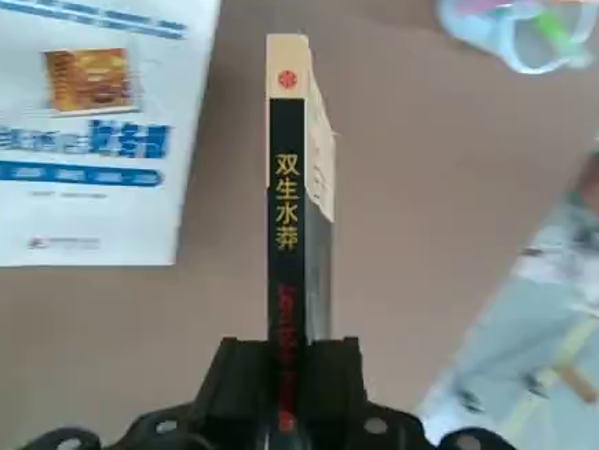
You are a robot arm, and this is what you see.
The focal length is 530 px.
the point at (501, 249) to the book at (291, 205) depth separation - 59 centimeters
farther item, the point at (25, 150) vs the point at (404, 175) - The point at (404, 175)
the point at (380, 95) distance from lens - 51 centimeters
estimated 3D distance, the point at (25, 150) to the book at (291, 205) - 31 centimeters
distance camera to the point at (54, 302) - 51 centimeters
